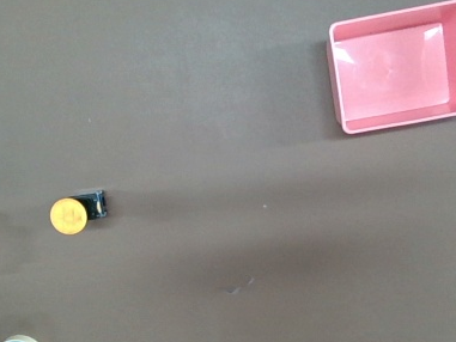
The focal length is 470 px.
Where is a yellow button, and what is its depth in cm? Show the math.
Location: (67, 212)
Endpoints: (68, 197), (68, 234)
Size in pixels = 234 - 197 = 37 px
Actual size ≈ 3.9 cm
Distance = focal length * actual size / size in pixels = 470 * 3.9 / 37 = 49.5 cm
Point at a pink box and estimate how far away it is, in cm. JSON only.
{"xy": [406, 66], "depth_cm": 51.4}
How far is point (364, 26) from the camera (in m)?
0.475
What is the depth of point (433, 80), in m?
0.516
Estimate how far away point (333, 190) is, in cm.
54.6
